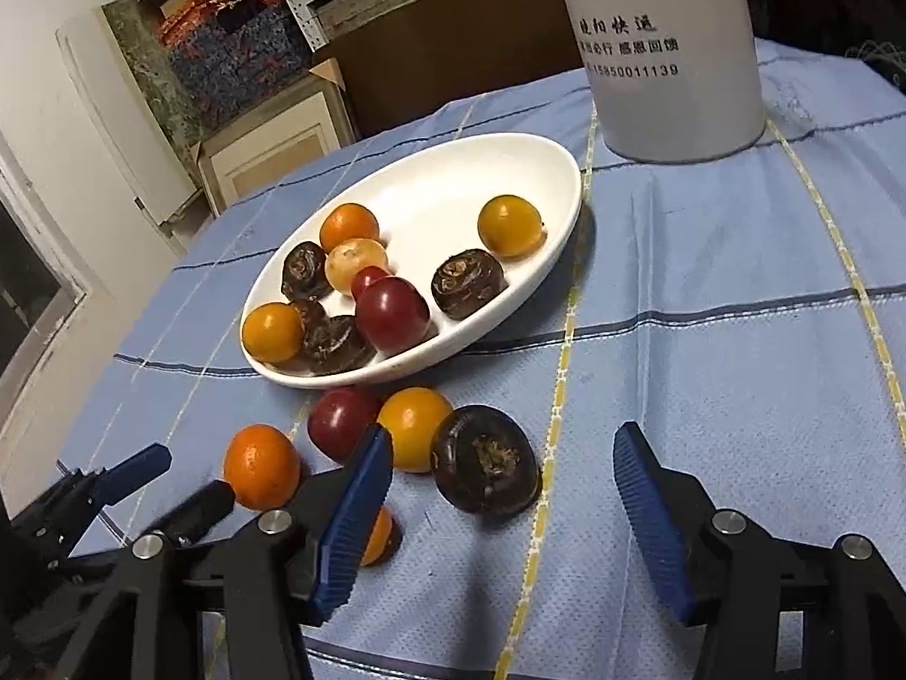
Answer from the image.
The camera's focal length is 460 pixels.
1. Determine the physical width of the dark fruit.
Approx. 41 mm.
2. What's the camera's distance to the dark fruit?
Approx. 169 mm.
